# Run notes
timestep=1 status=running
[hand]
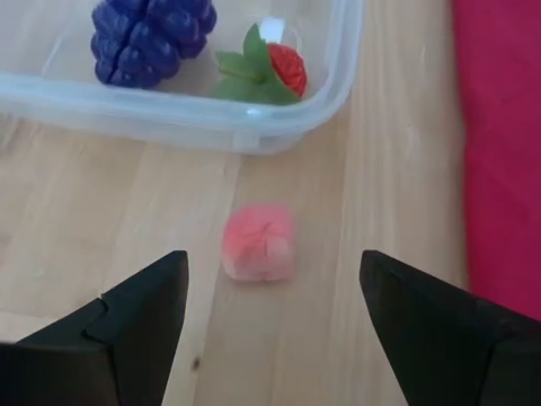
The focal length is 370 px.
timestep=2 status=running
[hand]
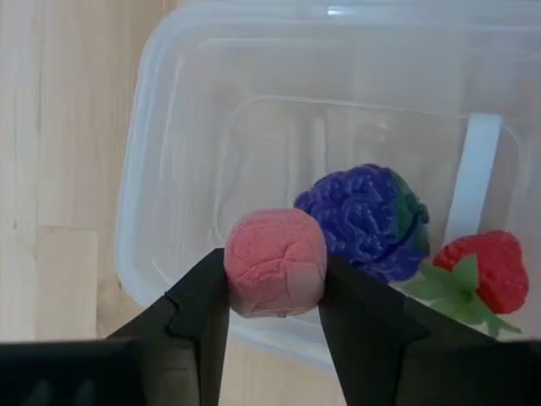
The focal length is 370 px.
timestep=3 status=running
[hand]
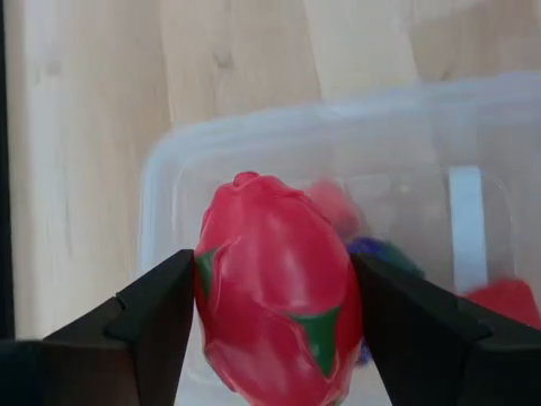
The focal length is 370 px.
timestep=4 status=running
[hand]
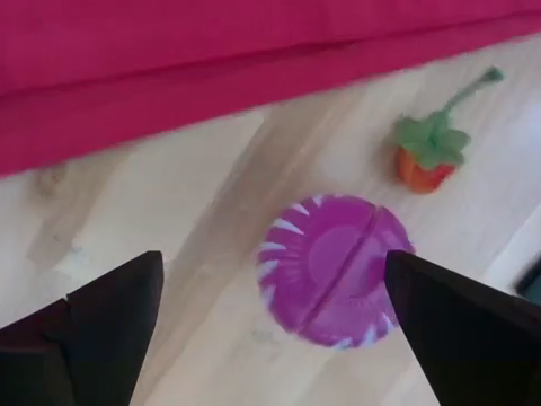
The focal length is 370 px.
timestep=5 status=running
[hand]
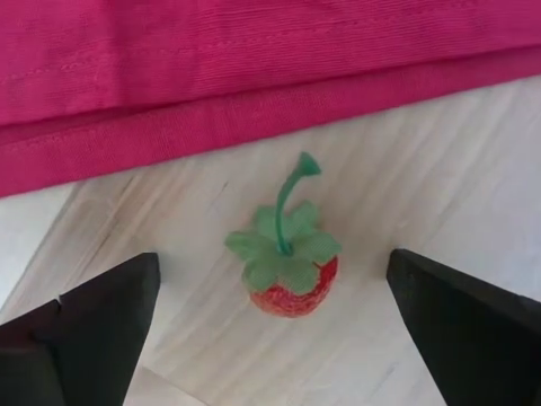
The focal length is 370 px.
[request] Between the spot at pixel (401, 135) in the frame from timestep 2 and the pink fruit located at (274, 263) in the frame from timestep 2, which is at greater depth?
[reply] The spot at pixel (401, 135) in the frame from timestep 2
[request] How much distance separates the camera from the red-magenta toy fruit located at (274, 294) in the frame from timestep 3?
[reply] About 3.3 inches
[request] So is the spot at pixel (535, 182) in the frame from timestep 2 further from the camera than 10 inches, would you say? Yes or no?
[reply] No
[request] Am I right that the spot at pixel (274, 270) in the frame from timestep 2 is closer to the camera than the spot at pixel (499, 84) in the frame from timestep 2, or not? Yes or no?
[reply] Yes
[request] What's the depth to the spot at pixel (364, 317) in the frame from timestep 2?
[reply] About 2.9 inches
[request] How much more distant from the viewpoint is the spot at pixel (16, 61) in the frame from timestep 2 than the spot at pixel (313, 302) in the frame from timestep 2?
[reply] About 5.2 inches
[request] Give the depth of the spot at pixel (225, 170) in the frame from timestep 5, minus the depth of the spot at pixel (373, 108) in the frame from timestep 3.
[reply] -3.1 inches
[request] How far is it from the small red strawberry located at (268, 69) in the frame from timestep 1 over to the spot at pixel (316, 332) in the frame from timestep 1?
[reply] About 4.2 inches
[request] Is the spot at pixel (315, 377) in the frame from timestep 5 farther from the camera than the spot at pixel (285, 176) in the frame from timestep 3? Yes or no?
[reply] No
